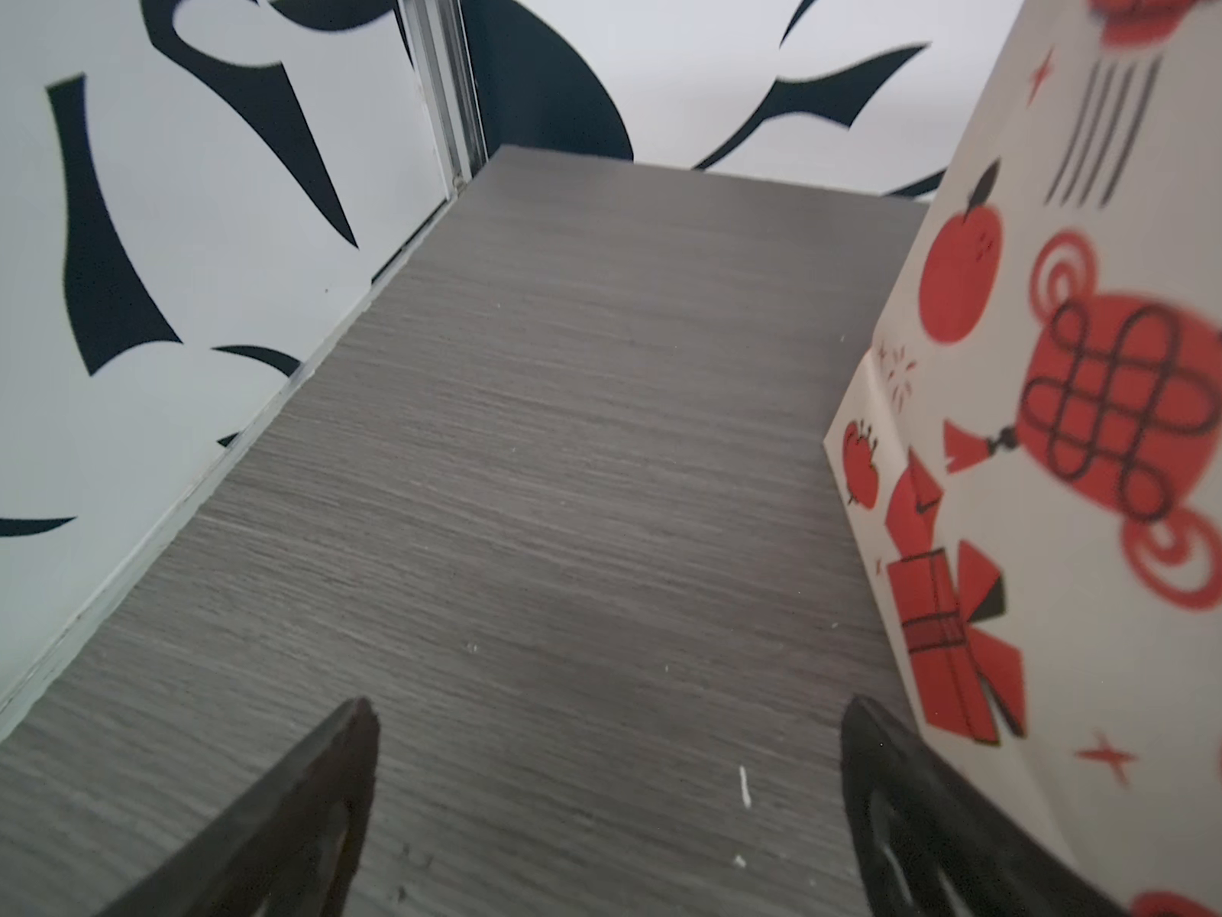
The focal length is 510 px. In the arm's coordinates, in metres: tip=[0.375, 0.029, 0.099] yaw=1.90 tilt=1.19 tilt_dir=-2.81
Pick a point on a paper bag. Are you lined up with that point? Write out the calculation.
Paper bag: at (1082, 399)
Going straight down, the gripper lands at: (600, 813)
Offset right in the picture ≈ 0.094 m
Offset up in the picture ≈ 0.046 m
Picture right, in the arm's axes = (cos(yaw), sin(yaw)) = (cos(1.90), sin(1.90)) = (-0.323, 0.946)
Picture up, in the arm's axes = (-sin(yaw), cos(yaw)) = (-0.946, -0.323)
Move = offset right · picture right + offset up · picture up = 0.094 · (-0.323, 0.946) + 0.046 · (-0.946, -0.323) = (-0.074, 0.074) m
Goal = tip + move = (0.375, 0.029) + (-0.074, 0.074) = (0.301, 0.103) m
Length of the move = √((-0.074)² + 0.074²) = 0.105 m
Lined up (within 0.02 m)? 0.105 ≥ 0.02, so no
